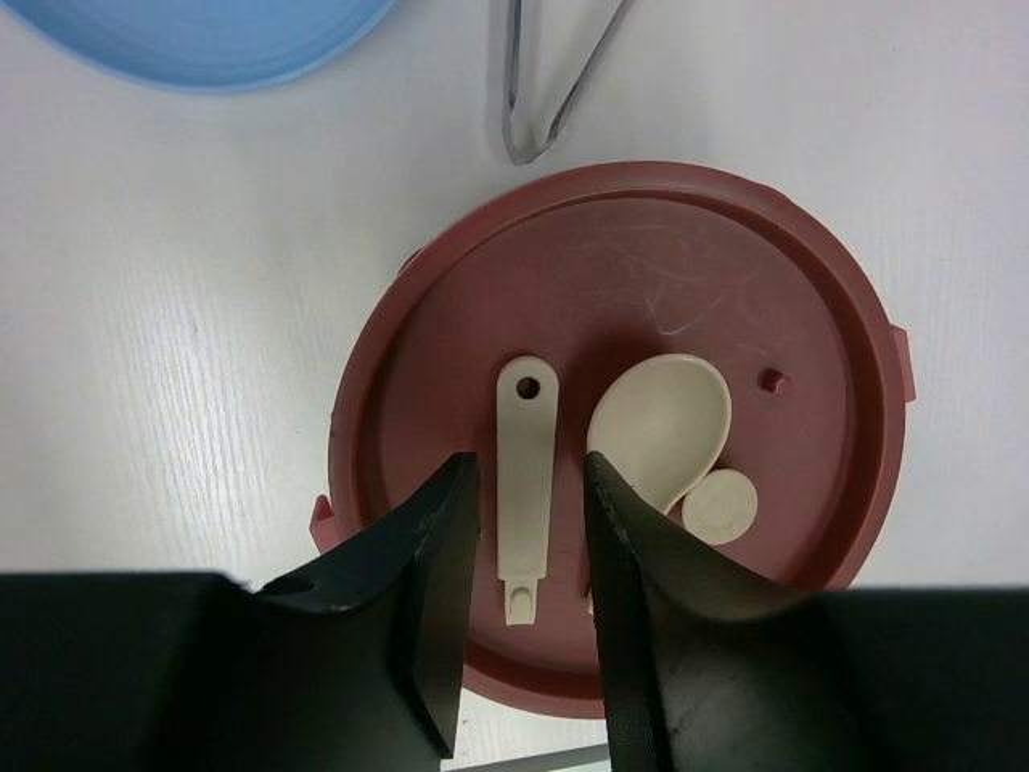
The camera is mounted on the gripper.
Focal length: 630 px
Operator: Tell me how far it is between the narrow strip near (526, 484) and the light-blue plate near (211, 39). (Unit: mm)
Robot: Just about 239 mm.
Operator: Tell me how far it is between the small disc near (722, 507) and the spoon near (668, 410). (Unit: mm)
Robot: Just about 34 mm.
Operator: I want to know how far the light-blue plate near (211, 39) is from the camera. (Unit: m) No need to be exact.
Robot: It's 0.26 m away.
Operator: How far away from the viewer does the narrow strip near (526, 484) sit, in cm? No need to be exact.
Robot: Estimated at 16 cm.
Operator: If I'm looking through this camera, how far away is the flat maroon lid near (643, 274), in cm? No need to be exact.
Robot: 15 cm from the camera.
